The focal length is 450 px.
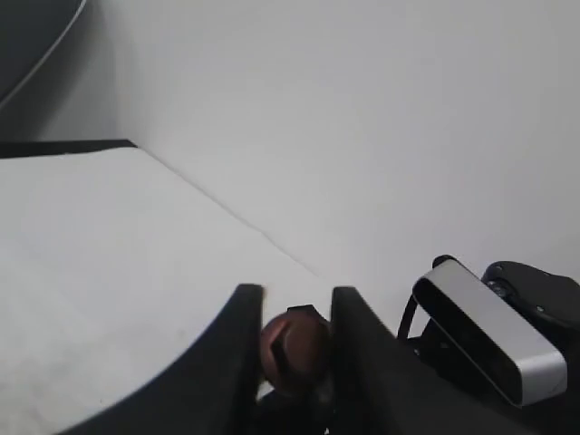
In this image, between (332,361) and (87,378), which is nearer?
(332,361)

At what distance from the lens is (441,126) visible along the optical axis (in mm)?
619

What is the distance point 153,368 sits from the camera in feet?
1.329

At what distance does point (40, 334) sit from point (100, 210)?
0.224 meters

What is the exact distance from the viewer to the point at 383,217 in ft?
2.206

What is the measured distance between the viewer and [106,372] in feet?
1.240

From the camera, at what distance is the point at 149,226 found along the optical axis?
0.599m

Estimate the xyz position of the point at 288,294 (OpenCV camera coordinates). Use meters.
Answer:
(-0.003, 0.133, 0.619)

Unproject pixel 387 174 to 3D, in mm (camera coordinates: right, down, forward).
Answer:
(143, -35, 662)

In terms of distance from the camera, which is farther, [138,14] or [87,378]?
[138,14]

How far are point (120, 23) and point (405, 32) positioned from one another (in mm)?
517

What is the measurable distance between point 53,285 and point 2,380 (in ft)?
0.378

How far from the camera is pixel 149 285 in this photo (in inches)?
19.66

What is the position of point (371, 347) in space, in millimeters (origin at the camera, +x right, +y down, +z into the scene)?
(15, 28, 85)

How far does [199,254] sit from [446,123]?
0.380 metres

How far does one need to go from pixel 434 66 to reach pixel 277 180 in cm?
29.3

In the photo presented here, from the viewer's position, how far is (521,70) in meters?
0.571

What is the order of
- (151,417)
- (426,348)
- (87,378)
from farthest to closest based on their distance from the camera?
(87,378) > (426,348) > (151,417)

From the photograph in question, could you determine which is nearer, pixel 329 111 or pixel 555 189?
pixel 555 189

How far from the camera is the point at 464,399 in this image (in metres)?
0.069

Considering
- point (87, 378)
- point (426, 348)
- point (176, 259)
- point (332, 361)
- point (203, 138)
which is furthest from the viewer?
point (203, 138)

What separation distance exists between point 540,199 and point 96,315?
541 mm

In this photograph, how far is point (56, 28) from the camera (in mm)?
779
